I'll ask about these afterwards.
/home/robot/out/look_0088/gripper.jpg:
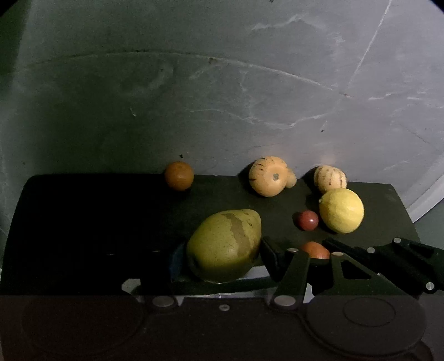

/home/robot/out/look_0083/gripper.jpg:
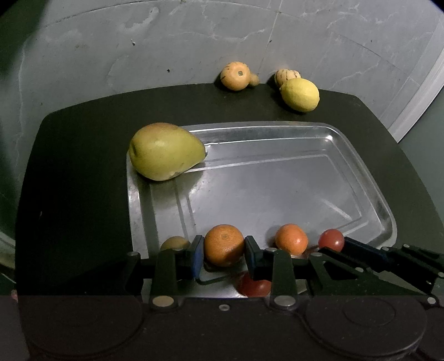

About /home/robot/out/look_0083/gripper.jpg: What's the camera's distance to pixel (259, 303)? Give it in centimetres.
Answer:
5.9 cm
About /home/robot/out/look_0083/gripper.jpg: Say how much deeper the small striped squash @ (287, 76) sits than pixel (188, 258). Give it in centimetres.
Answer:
18.3 cm
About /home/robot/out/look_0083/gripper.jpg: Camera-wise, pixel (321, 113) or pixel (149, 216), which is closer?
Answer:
Pixel (149, 216)
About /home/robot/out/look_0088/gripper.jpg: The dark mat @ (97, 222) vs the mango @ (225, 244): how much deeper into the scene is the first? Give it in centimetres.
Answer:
4.8 cm
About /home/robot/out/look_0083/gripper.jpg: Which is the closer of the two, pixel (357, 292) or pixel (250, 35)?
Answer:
Pixel (357, 292)
